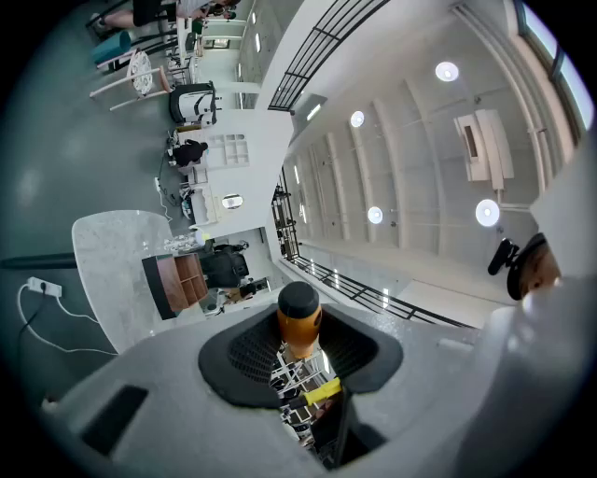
Is the point at (417, 189) at less than 2 m from the camera? Answer in JSON. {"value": false}
Next: the point at (301, 161) or the point at (410, 256), which is closer to the camera? Answer in JSON. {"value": "point at (410, 256)"}
Camera-to-point at (230, 197) range, in m? Answer in JSON. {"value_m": 3.80}
Estimate how far from the lens the point at (280, 208) is. I need it in m. Answer in JSON. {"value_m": 6.49}
